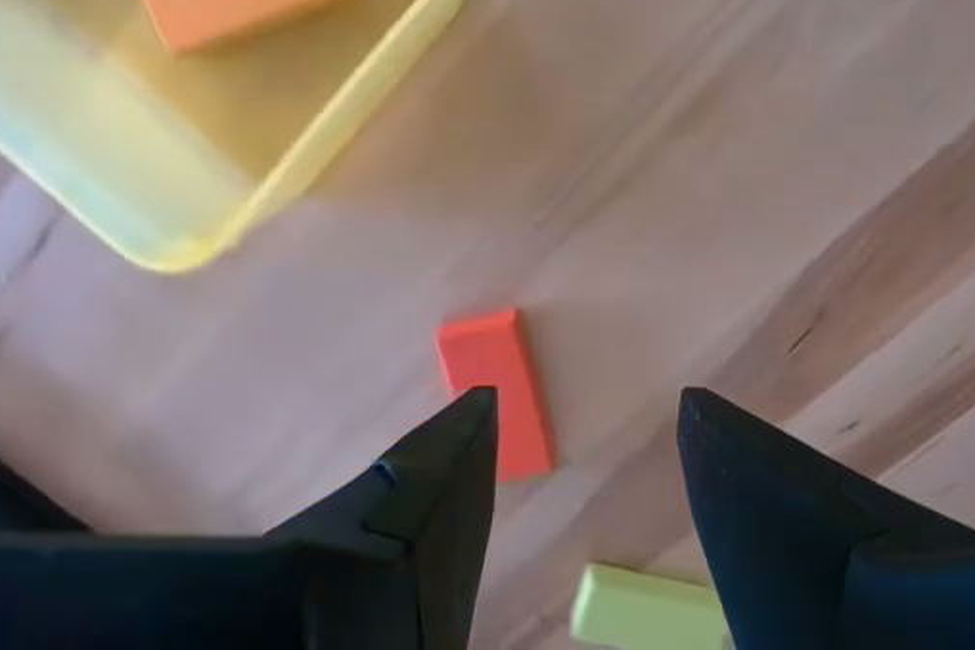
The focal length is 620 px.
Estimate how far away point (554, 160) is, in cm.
21.2
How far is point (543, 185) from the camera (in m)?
0.215
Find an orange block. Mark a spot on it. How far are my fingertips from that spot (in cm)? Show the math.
Where the fingertips would meet: pixel (600, 419), depth ≈ 11.0 cm
Orange block: pixel (485, 355), depth ≈ 22.3 cm
Forward = object depth - fingertip depth = 22.3 - 11.0 = 11.3 cm
Right of the fingertips ≈ -3.1 cm
Down from the fingertips ≈ -0.3 cm
Distance = √(forward² + right² + down²) = √(11.3² + (-3.1)² + (-0.3)²) = 11.7 cm
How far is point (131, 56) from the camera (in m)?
0.206
